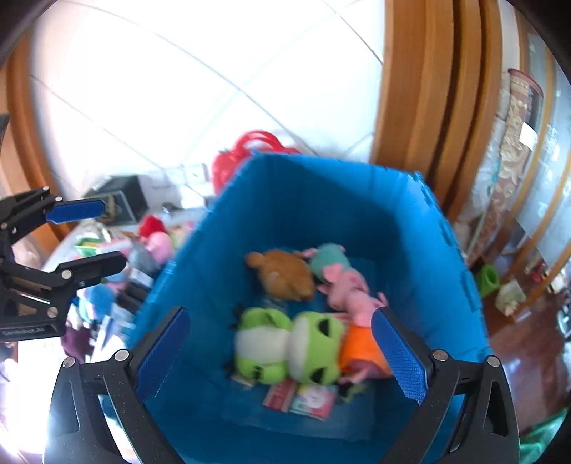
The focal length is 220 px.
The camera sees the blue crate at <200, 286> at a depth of 27.8 cm.
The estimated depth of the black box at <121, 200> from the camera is 57.4 cm.
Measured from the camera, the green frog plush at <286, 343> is 34.1 cm away.
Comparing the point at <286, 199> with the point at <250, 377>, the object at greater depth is the point at <286, 199>.
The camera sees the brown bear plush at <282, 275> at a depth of 41.0 cm.
